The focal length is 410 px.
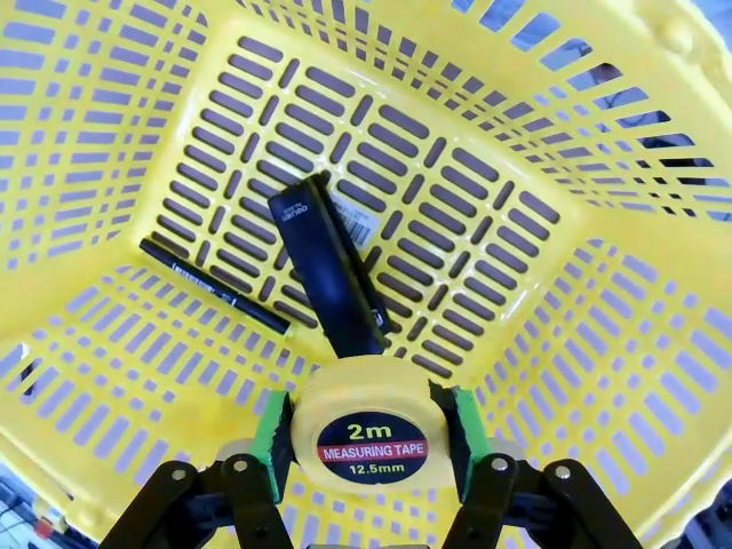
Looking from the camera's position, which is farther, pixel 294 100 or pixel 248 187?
pixel 248 187

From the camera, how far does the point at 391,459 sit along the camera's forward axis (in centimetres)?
12.7

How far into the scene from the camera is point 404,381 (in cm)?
12.5

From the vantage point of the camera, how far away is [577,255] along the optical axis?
250 millimetres

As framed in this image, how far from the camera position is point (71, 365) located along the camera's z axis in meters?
0.179

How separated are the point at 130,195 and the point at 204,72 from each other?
0.315 feet

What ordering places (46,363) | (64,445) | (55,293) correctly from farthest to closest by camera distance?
(55,293), (46,363), (64,445)

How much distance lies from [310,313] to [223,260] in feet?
0.240

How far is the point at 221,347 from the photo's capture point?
255mm

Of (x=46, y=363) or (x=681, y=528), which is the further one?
(x=46, y=363)

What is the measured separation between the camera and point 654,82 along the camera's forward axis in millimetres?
86

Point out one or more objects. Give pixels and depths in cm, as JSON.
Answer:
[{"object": "round yellow tape measure", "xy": [373, 439], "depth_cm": 12.4}, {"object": "thin black pen", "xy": [211, 287], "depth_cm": 28.0}, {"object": "basket floor", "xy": [480, 216], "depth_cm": 26.4}]

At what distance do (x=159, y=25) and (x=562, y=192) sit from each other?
26.5cm

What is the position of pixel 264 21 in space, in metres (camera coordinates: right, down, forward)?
(-0.064, -0.167, 0.220)

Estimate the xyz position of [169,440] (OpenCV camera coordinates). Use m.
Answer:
(-0.098, 0.077, 0.181)

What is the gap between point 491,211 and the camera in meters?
0.263

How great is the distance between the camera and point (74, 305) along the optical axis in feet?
0.690

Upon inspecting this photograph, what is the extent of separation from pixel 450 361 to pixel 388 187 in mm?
135
